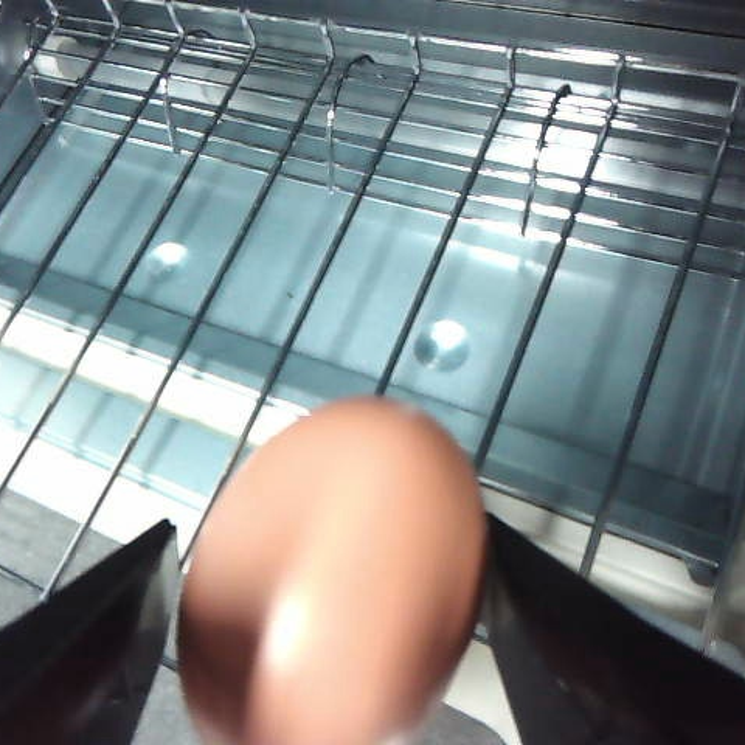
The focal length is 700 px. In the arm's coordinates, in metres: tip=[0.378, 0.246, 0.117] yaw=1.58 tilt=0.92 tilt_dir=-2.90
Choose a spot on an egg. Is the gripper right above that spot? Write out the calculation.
Egg: at (331, 596)
Spot straight below the gripper: (329, 538)
Offset right in the picture ≈ 0.008 m
Offset up in the picture ≈ -0.016 m
Picture right, in the arm's axes = (cos(yaw), sin(yaw)) = (cos(1.58), sin(1.58)) = (-0.009, 1.000)
Picture up, in the arm's axes = (-sin(yaw), cos(yaw)) = (-1.000, -0.009)
Move = offset right × picture right + offset up × picture up = 0.008 × (-0.009, 1.000) + (-0.016) × (-1.000, -0.009) = (0.016, 0.008) m
Goal = tip + move = (0.378, 0.246) + (0.016, 0.008) = (0.394, 0.254) m
Distance to move = √(0.016² + 0.008²) = 0.018 m
Lined up (within 0.02 m)? 0.018 < 0.02, so yes
